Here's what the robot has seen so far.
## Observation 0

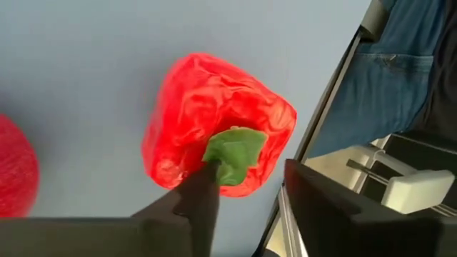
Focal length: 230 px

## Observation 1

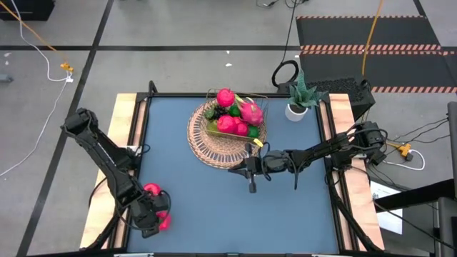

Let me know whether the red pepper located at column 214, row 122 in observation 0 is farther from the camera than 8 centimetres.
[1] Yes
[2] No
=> 1
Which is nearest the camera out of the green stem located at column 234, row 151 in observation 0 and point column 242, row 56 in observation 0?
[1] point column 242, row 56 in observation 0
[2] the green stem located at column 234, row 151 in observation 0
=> 2
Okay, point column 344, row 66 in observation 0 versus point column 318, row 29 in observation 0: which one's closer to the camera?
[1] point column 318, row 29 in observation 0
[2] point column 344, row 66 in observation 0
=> 1
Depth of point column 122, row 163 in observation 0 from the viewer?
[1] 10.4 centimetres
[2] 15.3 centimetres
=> 2
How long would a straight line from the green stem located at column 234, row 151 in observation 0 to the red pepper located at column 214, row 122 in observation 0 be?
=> 1.5 centimetres.
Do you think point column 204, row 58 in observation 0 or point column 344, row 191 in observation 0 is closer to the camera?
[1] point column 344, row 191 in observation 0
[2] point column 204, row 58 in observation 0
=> 1
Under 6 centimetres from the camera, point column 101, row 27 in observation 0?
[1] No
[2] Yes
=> 1
